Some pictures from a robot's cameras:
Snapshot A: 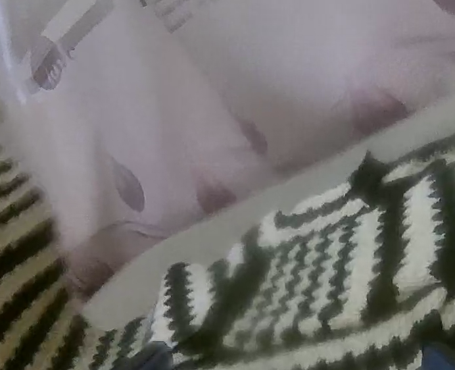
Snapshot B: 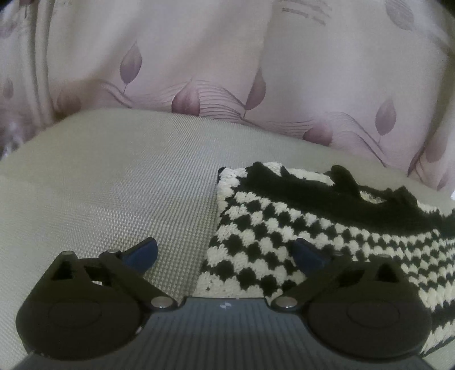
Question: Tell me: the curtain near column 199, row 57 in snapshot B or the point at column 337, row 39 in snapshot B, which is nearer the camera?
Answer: The point at column 337, row 39 in snapshot B

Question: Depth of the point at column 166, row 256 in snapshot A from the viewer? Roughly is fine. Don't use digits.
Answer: Sixty-four centimetres

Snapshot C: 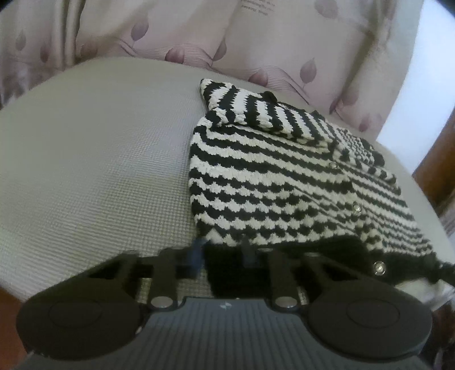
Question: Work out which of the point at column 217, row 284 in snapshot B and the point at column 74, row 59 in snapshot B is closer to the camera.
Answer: The point at column 217, row 284 in snapshot B

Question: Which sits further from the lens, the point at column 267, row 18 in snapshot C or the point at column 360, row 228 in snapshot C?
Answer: The point at column 267, row 18 in snapshot C

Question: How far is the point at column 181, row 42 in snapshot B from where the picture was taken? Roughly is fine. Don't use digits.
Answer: Thirty centimetres

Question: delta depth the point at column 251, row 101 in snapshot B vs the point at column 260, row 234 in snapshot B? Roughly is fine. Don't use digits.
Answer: Eighteen centimetres

